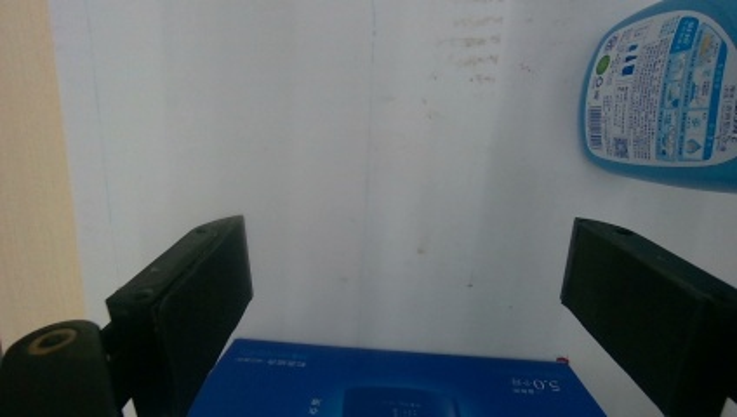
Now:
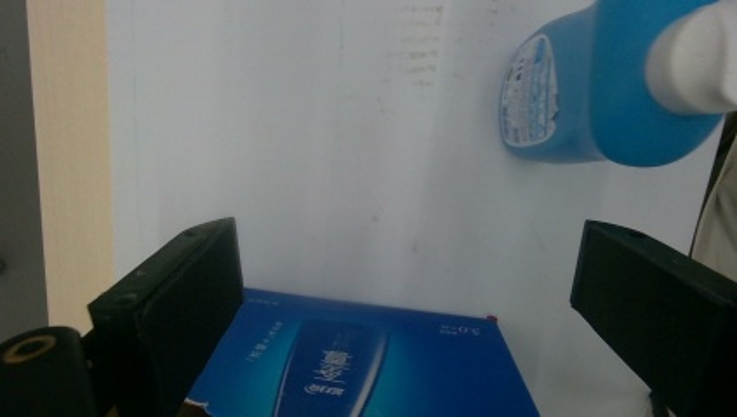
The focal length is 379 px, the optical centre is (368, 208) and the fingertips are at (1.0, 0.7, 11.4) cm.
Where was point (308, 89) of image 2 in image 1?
[333, 90]
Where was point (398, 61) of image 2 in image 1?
[449, 51]
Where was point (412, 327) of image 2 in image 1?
[478, 386]
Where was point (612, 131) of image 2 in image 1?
out of view
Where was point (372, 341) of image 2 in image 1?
[439, 413]
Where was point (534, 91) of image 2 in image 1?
[674, 92]
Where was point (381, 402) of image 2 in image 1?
out of view
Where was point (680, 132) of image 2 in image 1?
out of view
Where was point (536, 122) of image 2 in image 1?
[679, 137]
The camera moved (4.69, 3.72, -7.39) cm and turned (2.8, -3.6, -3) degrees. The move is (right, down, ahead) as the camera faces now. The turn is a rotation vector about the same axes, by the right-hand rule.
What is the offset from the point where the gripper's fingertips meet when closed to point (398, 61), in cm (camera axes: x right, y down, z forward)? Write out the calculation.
Same point in image 1: (449, 51)
Lens distortion: small
With the camera's turn undone = (449, 51) rotated by (-2.8, 3.6, 3) degrees = (480, 75)
Parallax in x = 480 - 398 = 82 px
Pixels from centre = 480 - 368 = 112 px
Depth = (focal length * move right - pixels from centre * move ahead) / parallax = (379 * 4.69 - 112 * (-7.39)) / 82 = (1777.51 - (-827.68)) / 82 = 2605.19 / 82 = 31.8 cm
Right of the camera = (x - centre x) * depth / focal length = (398 - 368) * 31.8 / 379 = 2.5 cm
Down from the camera = (y - centre y) * depth / focal length = (61 - 208) * 31.8 / 379 = -12.3 cm
Offset = (right, down, depth) - fingertips = (2.5, -12.3, 31.8) - (1.0, 0.7, 11.4) = (1.5, -13.0, 20.4) cm
Between the fingers? no
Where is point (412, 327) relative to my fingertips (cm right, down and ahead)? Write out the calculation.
Same point in image 1: (478, 386)
Lens distortion: small
With the camera's turn undone = (478, 386) rotated by (-2.8, 3.6, 3) degrees = (497, 420)
Parallax in y = 420 - 327 = 93 px
Pixels from centre = 420 - 208 = 212 px
Depth = (focal length * move down - pixels from centre * move ahead) / parallax = (379 * 3.72 - 212 * (-7.39)) / 93 = (1409.88 - (-1566.68)) / 93 = 2976.56 / 93 = 32.0 cm
Right of the camera = (x - centre x) * depth / focal length = (412 - 368) * 32.0 / 379 = 3.7 cm
Down from the camera = (y - centre y) * depth / focal length = (327 - 208) * 32.0 / 379 = 10.0 cm
Offset = (right, down, depth) - fingertips = (3.7, 10.0, 32.0) - (1.0, 0.7, 11.4) = (2.7, 9.3, 20.6) cm
Between the fingers? no
